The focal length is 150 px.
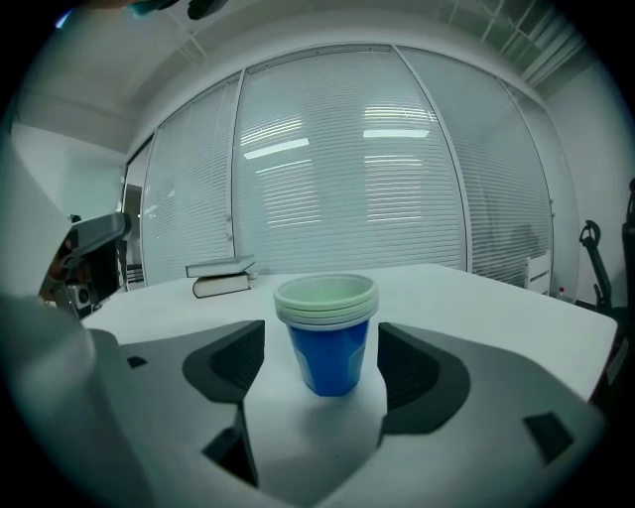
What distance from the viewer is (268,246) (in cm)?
64.9

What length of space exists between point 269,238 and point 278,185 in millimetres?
245

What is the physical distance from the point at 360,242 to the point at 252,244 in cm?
48.4

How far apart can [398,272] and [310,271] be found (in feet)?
1.134

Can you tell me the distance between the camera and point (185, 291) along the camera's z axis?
1.312 ft

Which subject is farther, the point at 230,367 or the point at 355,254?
the point at 355,254

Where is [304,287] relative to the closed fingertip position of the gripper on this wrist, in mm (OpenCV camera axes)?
(-5, -20, 18)

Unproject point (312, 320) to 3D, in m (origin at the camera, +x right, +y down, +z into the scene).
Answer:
(-0.003, 0.039, 0.075)

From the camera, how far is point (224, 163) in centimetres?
66.4

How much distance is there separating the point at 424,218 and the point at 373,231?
22.9cm

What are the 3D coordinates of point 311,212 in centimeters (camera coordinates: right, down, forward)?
(-2.9, -14.9, 61.2)

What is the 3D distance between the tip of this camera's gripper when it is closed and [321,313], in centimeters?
3.9

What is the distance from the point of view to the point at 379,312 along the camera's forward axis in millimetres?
225

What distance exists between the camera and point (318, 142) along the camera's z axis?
1.928ft

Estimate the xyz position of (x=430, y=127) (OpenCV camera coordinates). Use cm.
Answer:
(54.1, -58.4, 49.3)

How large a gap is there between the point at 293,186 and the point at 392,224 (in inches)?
17.71

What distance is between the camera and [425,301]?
23.0cm

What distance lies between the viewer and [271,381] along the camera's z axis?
0.106 metres

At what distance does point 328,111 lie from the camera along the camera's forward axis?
56.9 centimetres

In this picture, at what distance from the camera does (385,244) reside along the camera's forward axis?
57.2 centimetres

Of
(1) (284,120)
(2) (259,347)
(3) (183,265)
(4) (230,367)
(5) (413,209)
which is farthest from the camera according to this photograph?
(3) (183,265)

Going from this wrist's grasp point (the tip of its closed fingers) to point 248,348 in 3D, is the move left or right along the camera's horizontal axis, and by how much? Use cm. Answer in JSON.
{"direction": "left", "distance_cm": 2.9}

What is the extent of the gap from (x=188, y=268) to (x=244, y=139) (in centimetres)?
70.7

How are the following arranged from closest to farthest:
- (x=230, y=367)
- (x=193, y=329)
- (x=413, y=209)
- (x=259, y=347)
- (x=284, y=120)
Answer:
(x=230, y=367) < (x=259, y=347) < (x=193, y=329) < (x=413, y=209) < (x=284, y=120)

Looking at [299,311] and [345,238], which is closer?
[299,311]

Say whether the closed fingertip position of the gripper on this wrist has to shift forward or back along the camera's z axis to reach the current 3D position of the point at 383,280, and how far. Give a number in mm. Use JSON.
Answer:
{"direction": "forward", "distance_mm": 295}

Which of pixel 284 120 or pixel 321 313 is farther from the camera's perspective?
pixel 284 120
